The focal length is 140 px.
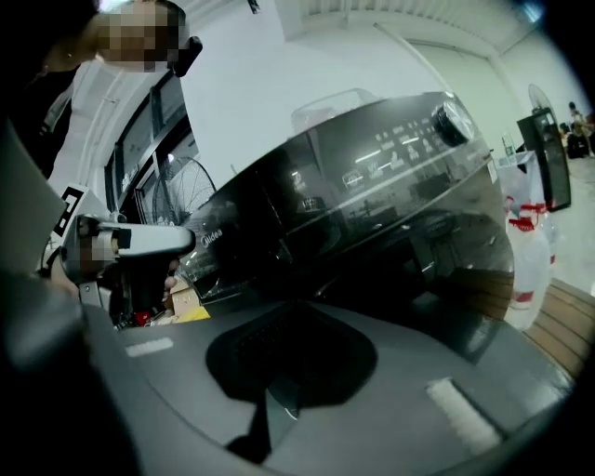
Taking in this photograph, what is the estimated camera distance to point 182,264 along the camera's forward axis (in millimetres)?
200

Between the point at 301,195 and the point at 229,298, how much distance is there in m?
0.177

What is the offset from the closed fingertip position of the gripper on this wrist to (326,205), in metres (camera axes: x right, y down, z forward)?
(0.036, -0.081, 0.033)

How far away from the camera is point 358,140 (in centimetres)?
12.7

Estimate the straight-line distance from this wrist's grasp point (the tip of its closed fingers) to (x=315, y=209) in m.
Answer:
0.089

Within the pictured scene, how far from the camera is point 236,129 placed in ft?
2.868

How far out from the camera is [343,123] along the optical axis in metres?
0.127

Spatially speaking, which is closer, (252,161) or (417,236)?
(417,236)

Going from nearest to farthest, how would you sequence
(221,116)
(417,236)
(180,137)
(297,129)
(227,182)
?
(417,236), (227,182), (297,129), (221,116), (180,137)

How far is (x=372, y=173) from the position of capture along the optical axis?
0.419ft

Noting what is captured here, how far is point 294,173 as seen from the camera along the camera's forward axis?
0.141 m

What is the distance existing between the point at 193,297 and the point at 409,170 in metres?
1.412

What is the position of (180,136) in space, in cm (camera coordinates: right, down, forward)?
(-155.7, -129.1, 130.9)

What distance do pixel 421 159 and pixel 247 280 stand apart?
0.257 meters

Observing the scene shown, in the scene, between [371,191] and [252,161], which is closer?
[371,191]

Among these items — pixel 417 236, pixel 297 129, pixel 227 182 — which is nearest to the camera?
pixel 417 236

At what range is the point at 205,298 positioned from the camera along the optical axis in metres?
0.201

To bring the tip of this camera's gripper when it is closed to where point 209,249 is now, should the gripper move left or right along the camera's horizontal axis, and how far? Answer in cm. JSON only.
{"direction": "left", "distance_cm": 11.8}

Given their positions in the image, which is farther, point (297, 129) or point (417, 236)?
point (297, 129)

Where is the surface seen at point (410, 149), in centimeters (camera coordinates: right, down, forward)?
(12.5, -9.4, 11.9)

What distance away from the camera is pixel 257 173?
0.485 ft

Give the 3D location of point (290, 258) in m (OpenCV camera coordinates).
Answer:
(-0.009, 0.028, 0.155)

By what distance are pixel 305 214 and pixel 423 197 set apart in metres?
0.133

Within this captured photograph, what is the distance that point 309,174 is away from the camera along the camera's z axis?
139 millimetres

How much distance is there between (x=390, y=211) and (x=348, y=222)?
4.6 centimetres

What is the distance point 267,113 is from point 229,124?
31.8cm
